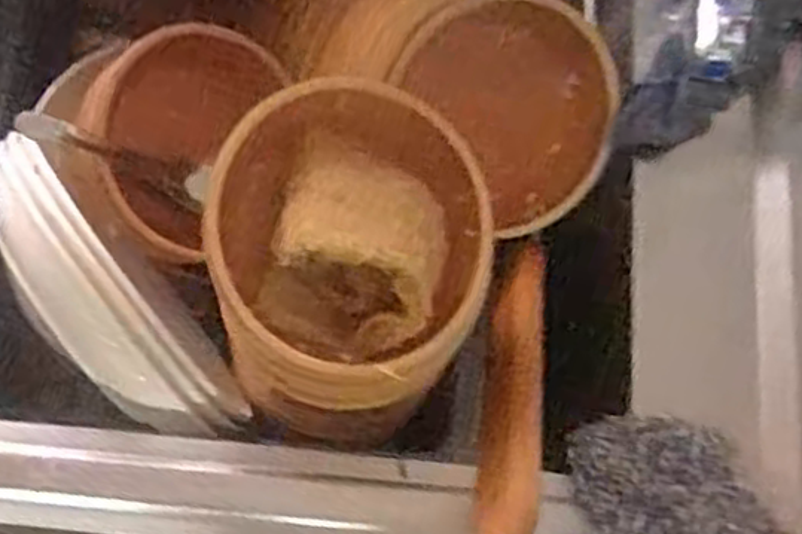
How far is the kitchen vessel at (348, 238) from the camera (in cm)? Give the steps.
Edges: (348, 79), (348, 446)
Actual size: about 16.9 cm
Size in the image = 446 - 79 = 367 px
Focal length: about 1000 px
Distance from the camera = focal length * actual size / size in the image = 1000 * 16.9 / 367 = 46.0 cm
